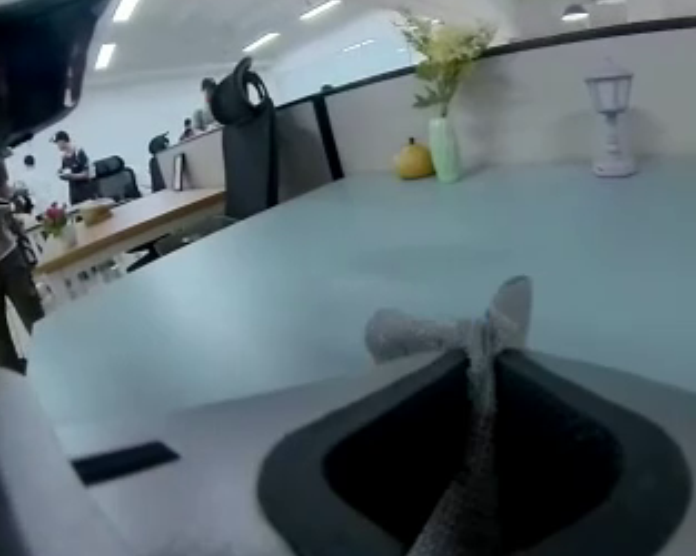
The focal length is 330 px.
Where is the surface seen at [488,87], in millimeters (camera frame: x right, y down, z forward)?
(262, -380, 560)

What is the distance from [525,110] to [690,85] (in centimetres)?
32.0

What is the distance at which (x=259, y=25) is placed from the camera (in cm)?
464.4

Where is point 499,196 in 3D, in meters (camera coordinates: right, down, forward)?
(0.220, -0.116, 0.456)

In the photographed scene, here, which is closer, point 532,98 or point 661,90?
point 661,90

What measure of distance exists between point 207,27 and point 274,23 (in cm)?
104.2

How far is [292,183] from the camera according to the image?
119.8 centimetres

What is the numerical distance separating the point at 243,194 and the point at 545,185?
2.935 ft

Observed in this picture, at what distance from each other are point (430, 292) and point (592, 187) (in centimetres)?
30.4

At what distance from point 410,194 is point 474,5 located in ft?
16.93

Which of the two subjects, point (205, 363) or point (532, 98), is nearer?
point (205, 363)

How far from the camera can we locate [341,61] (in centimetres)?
499.4

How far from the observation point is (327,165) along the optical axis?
3.342ft

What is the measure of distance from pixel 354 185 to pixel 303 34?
19.368 ft

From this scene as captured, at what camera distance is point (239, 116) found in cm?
100.4

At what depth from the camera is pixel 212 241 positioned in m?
0.67

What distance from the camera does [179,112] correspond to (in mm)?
5286

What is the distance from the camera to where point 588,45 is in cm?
37.8

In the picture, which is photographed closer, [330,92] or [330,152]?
[330,92]

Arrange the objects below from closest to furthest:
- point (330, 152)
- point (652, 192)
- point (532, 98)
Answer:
point (652, 192), point (532, 98), point (330, 152)

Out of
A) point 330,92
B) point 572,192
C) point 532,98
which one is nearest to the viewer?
point 572,192

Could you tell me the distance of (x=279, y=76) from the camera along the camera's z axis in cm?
586.9

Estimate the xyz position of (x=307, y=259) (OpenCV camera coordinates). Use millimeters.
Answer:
(-51, -24, 459)
